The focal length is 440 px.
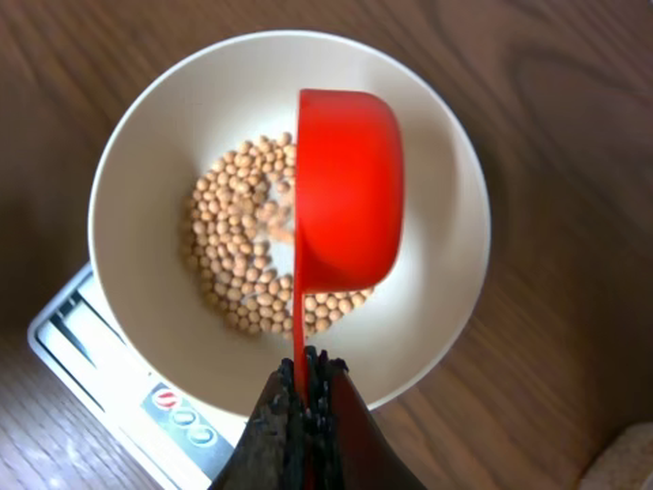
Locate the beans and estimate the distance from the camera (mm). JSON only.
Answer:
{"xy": [233, 245], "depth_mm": 236}

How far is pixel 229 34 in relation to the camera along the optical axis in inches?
11.70

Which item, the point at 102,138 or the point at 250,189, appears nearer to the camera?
the point at 250,189

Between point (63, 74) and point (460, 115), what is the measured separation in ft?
0.886

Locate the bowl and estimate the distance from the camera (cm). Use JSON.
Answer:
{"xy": [138, 178], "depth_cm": 19.8}

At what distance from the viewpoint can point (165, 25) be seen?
29.3cm

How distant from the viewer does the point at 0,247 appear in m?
0.266

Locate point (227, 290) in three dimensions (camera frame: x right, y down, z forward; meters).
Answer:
(-0.053, 0.025, 0.236)

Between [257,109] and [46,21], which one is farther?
[46,21]

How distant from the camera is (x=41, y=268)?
0.876 feet

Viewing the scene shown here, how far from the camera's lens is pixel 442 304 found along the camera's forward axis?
20.1 centimetres

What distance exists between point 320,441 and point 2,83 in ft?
1.088

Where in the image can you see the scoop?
(347, 192)

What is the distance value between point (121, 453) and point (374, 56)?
263 millimetres

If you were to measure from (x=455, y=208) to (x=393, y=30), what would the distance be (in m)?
0.169

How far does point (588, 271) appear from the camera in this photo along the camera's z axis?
0.993 feet

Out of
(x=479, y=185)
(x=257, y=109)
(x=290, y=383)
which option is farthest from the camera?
(x=257, y=109)

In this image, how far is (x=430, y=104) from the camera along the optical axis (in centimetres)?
19.5

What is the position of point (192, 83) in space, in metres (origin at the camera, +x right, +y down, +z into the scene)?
(-0.060, -0.073, 0.195)

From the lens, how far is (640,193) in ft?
1.026
